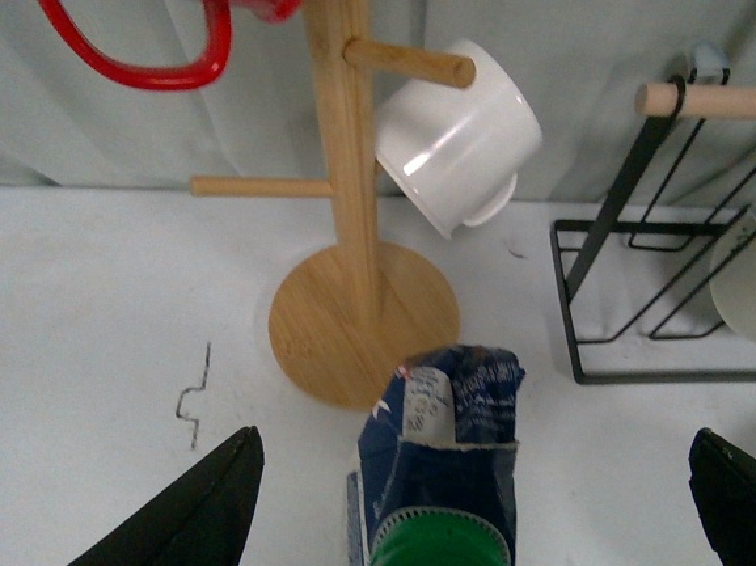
Report the distance the red mug at pixel 146,54 lies ahead of the fingertips along the gripper's heading. Reply in plain English.
Moving straight along its axis, the tool tip reaches the level of the red mug at pixel 146,54 after 237 millimetres.
how far in front of the tool tip is the wooden mug tree at pixel 355,262, along the approach
Reply in plain English.
Looking down the gripper's axis, the fingertips are behind the wooden mug tree at pixel 355,262 by 174 millimetres.
Is the red mug at pixel 146,54 leftward or rightward of the gripper? Reply in plain English.
Relative to the end effector, the red mug at pixel 146,54 falls on the left.
Give me the side offset to the wooden mug tree at pixel 355,262, measured from the fingertips. Reply in plain English.
Lining my fingers up with the wooden mug tree at pixel 355,262 takes a sideways move of 41 millimetres left.
